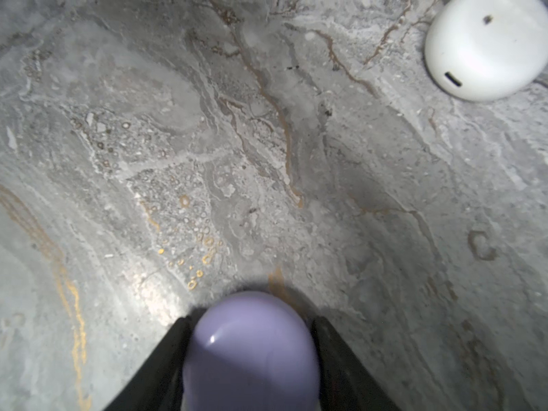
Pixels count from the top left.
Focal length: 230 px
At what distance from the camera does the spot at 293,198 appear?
10.8 cm

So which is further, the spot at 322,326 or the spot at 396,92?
The spot at 396,92

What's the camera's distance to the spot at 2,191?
9.4 cm

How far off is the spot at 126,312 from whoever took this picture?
9.4 cm

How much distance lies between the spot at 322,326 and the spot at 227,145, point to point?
8.3 cm

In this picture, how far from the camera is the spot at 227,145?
10.8 cm

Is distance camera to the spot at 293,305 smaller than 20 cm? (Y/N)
Y

